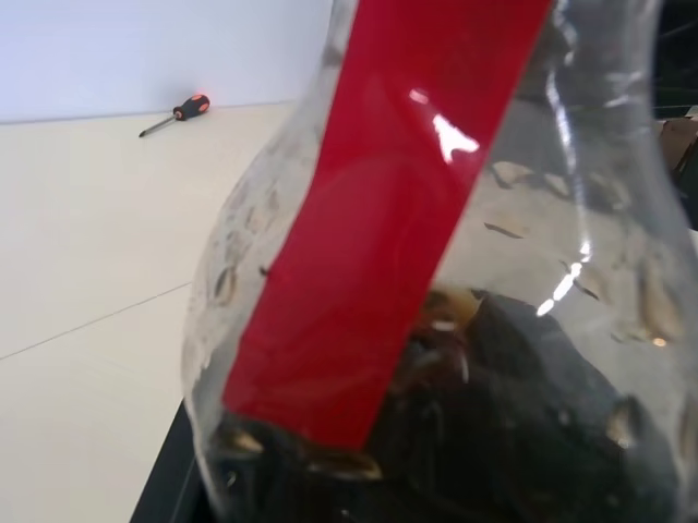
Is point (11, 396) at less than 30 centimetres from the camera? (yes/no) Yes.
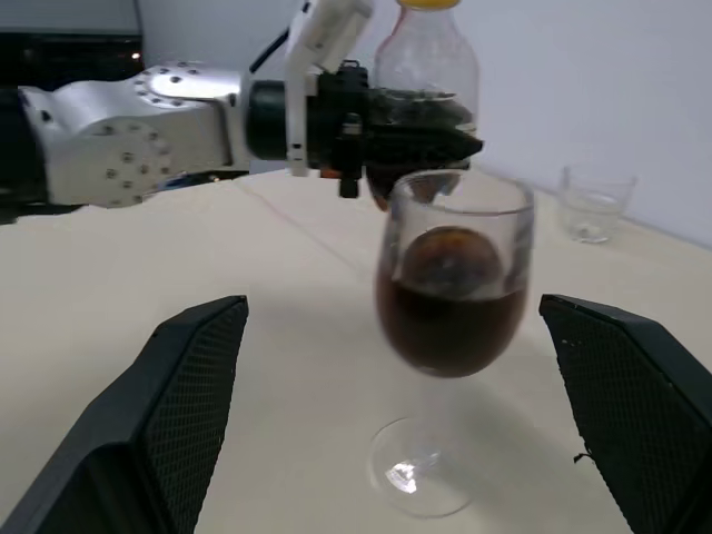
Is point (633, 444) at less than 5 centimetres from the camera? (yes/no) No.
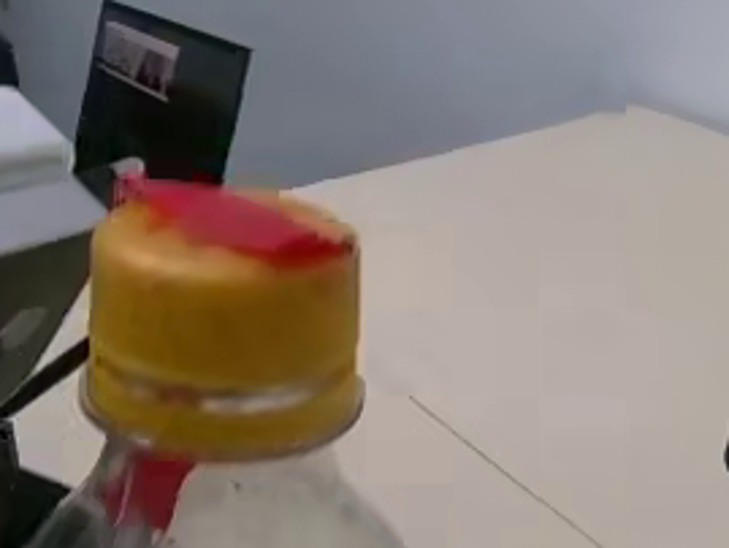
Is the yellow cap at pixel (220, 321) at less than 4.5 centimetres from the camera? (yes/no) No.
